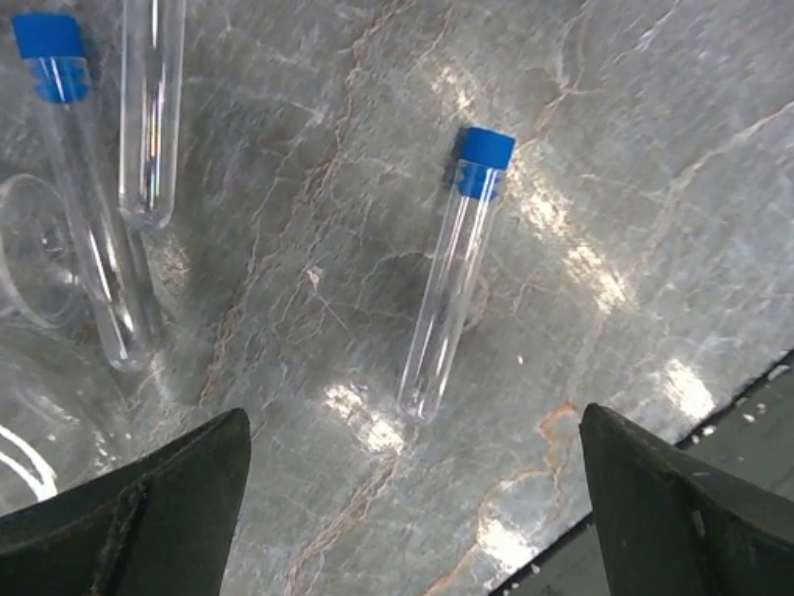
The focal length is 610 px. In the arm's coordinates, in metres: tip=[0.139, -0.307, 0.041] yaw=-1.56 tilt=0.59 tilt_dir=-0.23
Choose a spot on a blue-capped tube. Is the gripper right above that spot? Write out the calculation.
Blue-capped tube: pixel (50, 49)
Spot straight below the gripper: (398, 376)
Offset right in the image ≈ -0.077 m
Offset up in the image ≈ 0.086 m
Image right, in the arm's axes = (cos(yaw), sin(yaw)) = (cos(-1.56), sin(-1.56)) = (0.011, -1.000)
Image up, in the arm's axes = (-sin(yaw), cos(yaw)) = (1.000, 0.011)
Move = offset right × image right + offset up × image up = -0.077 × (0.011, -1.000) + 0.086 × (1.000, 0.011) = (0.085, 0.078) m
Target = tip + move = (0.139, -0.307) + (0.085, 0.078) = (0.224, -0.229) m
Length of the move = √(0.085² + 0.078²) = 0.115 m
Lined up (within 0.02 m)? 0.115 ≥ 0.02, so no
